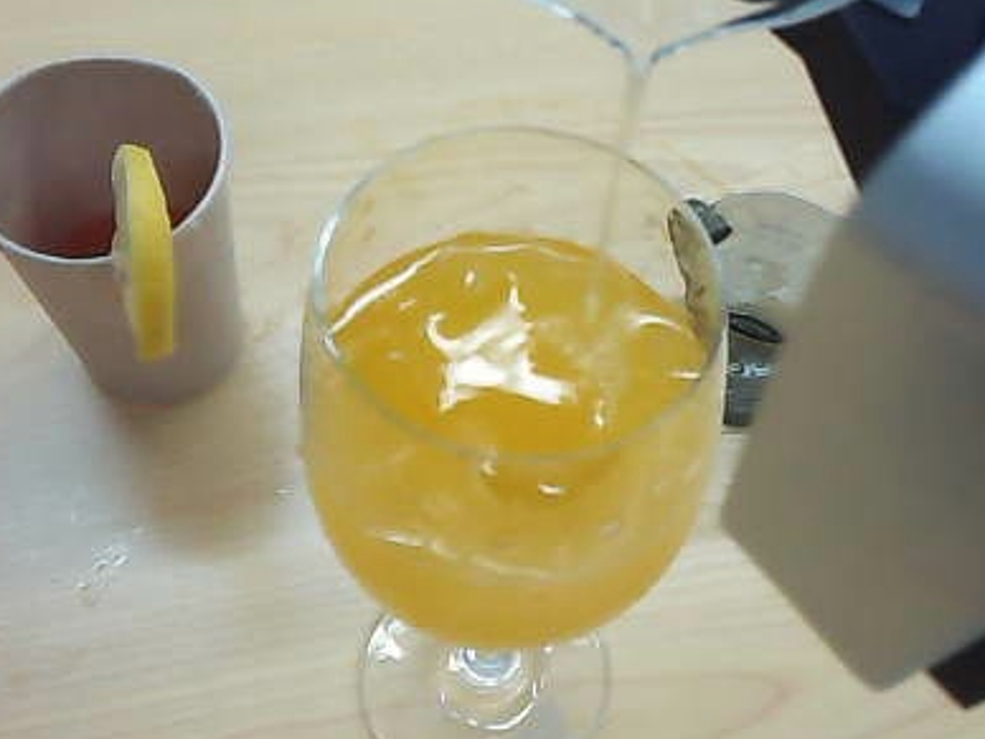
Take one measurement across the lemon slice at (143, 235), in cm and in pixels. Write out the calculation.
Physical size ≈ 5.3 cm
Edges: (138, 145), (150, 360)
Size in pixels = √((150 - 138)² + (360 - 145)²) = 215 px
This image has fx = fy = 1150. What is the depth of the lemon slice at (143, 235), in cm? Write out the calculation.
Distance from the camera = focal length · physical size / size in pixels = 1150 · 5.3 / 215 = 28.3 cm
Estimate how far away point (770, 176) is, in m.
0.46
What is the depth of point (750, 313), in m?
0.38
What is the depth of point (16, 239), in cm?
34.3
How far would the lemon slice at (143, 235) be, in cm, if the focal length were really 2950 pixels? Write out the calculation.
Distance from the camera = focal length · physical size / size in pixels = 2950 · 5.3 / 215 = 72.7 cm
